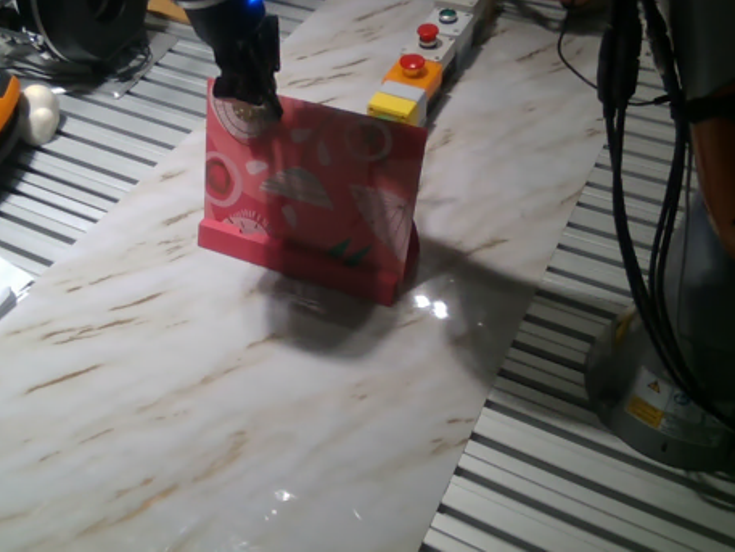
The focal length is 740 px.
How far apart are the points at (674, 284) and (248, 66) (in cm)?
47.3
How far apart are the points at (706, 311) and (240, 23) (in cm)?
51.2
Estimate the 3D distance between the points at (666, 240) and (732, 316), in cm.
9.3
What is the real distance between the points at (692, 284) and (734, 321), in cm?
4.7
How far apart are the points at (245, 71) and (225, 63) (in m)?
0.026
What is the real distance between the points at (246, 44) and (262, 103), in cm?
7.4
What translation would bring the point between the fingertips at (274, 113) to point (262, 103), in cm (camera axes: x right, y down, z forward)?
-0.8, -0.4, -3.5
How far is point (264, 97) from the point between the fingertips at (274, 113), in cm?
4.5
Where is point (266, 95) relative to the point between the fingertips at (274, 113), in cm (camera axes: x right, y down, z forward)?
-0.3, -1.0, -4.4
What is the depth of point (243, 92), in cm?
76.4
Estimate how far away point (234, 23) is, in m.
0.716
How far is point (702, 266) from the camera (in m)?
0.673
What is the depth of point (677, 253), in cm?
69.0
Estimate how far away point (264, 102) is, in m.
0.816
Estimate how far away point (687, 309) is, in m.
0.676
